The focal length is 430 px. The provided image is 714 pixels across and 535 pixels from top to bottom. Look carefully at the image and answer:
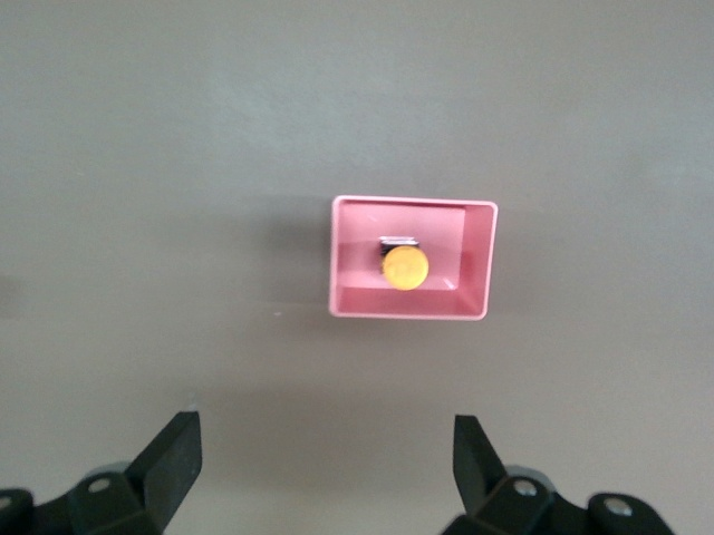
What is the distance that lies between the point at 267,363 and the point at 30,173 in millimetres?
303

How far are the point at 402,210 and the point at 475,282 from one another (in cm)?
10.4

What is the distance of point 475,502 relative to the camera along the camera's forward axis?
0.12 m

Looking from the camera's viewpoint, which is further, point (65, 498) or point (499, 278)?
point (499, 278)

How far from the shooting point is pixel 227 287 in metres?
0.46

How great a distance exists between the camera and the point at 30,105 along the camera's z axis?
0.41 m

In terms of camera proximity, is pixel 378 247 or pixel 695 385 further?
pixel 695 385

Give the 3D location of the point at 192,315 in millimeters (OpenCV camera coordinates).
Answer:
(-179, 50, 460)

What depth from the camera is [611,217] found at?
0.46 meters

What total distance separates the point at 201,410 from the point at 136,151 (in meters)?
0.29

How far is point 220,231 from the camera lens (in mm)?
442

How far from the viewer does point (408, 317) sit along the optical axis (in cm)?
39.8

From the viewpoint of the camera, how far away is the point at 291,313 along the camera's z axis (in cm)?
46.6

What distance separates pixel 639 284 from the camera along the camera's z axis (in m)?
0.48

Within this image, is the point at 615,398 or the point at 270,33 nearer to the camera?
the point at 270,33

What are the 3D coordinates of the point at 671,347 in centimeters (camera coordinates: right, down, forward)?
(36.2, 9.1, 49.7)

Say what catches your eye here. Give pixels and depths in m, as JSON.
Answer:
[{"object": "pink-red box", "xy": [358, 264], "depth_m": 0.455}, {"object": "button", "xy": [403, 266], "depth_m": 0.376}]

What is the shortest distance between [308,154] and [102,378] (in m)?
0.33
